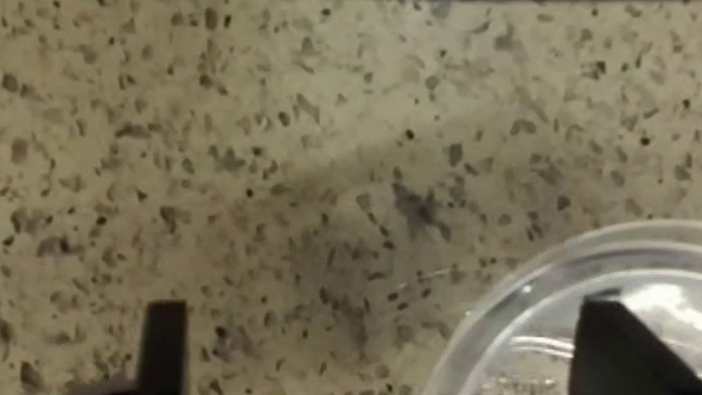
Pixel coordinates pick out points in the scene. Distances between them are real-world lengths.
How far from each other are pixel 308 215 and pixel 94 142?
0.053 m

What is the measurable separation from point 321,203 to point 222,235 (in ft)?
0.080

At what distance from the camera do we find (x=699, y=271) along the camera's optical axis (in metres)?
0.216

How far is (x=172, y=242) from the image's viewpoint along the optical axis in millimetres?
198

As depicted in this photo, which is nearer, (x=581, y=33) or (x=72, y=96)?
(x=72, y=96)

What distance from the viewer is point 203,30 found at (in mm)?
207

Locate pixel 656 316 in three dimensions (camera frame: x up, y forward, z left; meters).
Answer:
(-0.028, 0.213, -0.070)

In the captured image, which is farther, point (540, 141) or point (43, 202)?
point (540, 141)

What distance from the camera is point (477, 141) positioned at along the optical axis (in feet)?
0.698

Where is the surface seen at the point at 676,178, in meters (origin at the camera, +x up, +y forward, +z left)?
(0.004, 0.219, -0.075)

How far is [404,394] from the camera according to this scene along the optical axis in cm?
20.1

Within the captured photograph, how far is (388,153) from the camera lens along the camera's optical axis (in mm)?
209

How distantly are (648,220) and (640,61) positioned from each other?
38mm

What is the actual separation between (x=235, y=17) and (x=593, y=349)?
109mm

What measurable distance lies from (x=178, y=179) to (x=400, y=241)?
0.176ft

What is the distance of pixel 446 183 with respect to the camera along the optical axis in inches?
8.28

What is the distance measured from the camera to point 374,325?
0.203m

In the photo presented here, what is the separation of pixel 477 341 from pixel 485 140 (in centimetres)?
4.7

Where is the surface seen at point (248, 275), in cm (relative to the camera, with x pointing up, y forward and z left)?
(-1.8, 20.0, 2.4)

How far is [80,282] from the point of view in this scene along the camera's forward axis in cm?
19.4
